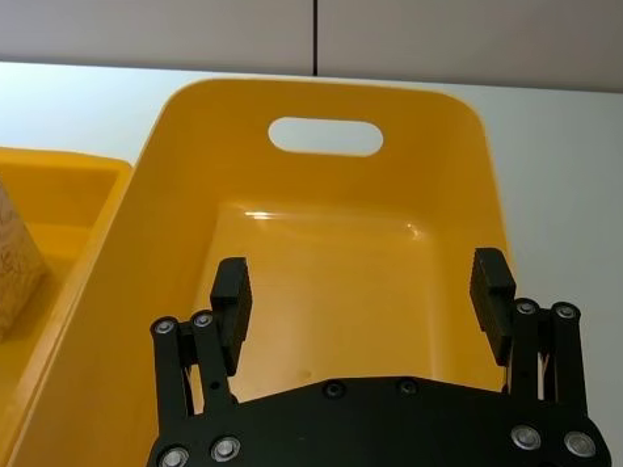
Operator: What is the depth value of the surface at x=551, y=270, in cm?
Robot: The depth is 36.0 cm.
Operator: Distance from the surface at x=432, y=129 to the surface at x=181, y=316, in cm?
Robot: They're about 20.9 cm apart.
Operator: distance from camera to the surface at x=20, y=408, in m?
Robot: 0.215 m from the camera.
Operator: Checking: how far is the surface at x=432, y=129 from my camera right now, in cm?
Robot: 34.4 cm from the camera.
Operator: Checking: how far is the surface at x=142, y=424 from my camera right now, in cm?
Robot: 29.8 cm from the camera.
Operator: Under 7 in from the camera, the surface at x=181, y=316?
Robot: No.
